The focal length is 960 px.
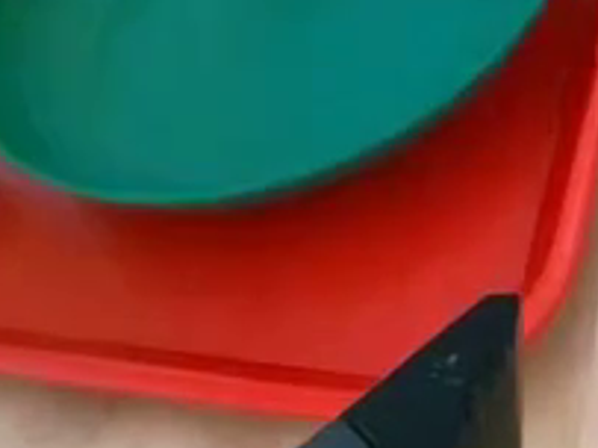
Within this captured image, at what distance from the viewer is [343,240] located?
0.35 m

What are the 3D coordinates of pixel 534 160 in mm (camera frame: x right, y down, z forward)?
(83, -22, 333)

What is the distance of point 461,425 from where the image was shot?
0.07m

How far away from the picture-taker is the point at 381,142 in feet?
1.01

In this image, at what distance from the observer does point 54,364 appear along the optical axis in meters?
0.34

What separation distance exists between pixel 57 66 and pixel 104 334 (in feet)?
0.42

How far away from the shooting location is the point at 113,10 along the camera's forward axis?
1.476 feet

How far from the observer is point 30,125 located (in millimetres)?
407

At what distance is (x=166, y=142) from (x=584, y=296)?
177mm

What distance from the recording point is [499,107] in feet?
1.16

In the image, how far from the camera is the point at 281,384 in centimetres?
30.7

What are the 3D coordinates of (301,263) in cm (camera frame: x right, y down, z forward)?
(0.3, 1.4, 34.8)

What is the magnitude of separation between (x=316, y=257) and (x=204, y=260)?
4.3 centimetres

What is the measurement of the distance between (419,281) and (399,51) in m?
0.10

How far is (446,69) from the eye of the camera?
357mm

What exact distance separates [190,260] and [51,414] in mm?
67

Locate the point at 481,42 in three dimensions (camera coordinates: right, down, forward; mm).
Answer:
(67, -68, 350)

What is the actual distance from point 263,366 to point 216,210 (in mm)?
73
